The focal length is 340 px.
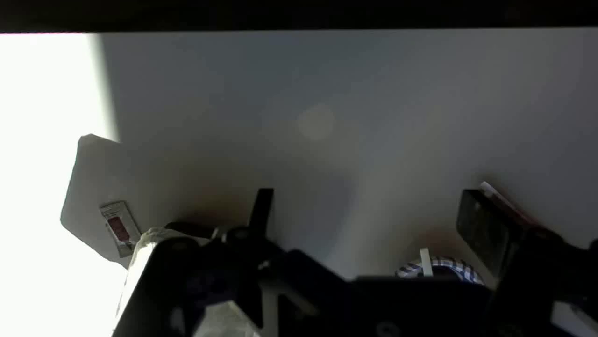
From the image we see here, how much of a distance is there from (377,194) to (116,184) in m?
0.34

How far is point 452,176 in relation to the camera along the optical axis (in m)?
0.44

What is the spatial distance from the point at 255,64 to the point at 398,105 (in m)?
0.17

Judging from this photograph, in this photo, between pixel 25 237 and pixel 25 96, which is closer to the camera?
pixel 25 96

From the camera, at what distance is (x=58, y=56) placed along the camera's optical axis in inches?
15.41

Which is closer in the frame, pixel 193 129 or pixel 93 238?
pixel 193 129

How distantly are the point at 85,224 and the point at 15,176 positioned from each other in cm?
10.2

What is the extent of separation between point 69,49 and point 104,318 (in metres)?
0.37

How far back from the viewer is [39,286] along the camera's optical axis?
0.49m

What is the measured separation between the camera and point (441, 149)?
1.394 ft

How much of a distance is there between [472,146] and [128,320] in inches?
16.98

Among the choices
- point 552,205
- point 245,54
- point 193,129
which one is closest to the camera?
point 245,54

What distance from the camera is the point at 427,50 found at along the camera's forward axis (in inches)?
15.34

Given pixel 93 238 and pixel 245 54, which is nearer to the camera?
pixel 245 54

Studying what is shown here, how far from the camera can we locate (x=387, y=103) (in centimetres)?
40.8

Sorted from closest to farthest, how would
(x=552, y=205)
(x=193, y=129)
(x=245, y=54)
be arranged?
(x=245, y=54)
(x=193, y=129)
(x=552, y=205)

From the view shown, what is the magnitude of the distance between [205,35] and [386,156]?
256mm

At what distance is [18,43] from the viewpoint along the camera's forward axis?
0.39 meters

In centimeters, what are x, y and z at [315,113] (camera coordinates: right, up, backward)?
(1.7, 6.7, -41.2)

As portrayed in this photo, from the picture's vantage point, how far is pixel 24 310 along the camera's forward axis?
50.0 centimetres

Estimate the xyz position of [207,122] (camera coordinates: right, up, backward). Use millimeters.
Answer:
(-113, 58, -415)

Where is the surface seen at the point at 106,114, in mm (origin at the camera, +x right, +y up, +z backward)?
(-234, 67, -412)

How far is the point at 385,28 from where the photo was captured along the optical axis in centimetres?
38.3
